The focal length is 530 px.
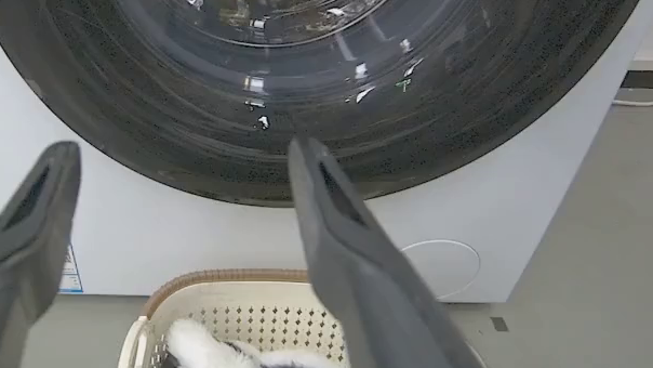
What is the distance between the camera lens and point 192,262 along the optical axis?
60.6 centimetres

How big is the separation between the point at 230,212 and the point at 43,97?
0.23 meters

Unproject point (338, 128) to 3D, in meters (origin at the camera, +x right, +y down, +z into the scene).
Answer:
(0.010, -0.047, 0.466)

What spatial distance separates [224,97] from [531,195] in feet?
1.09

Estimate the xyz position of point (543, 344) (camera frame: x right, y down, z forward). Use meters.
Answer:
(0.255, 0.192, 0.733)

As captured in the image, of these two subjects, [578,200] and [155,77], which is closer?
[155,77]

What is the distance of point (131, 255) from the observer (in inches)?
23.13

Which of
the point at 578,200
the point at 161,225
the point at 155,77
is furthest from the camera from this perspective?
the point at 578,200

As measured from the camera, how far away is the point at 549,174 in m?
0.58

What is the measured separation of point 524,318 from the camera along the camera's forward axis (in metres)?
0.76

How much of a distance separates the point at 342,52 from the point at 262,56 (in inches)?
2.86

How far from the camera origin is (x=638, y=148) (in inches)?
41.85

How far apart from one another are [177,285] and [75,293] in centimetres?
20.2

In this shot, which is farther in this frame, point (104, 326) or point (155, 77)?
point (104, 326)

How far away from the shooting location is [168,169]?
465mm

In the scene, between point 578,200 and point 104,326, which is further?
point 578,200

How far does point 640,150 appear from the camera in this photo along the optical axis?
1.06m

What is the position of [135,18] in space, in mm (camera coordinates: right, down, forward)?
(-160, -139, 420)

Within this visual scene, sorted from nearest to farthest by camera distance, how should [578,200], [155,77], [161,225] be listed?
1. [155,77]
2. [161,225]
3. [578,200]

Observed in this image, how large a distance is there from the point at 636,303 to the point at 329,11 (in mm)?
594

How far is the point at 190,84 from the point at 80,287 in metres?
0.33

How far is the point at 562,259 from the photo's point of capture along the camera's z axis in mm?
845

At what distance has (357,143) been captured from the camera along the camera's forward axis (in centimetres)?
47.0
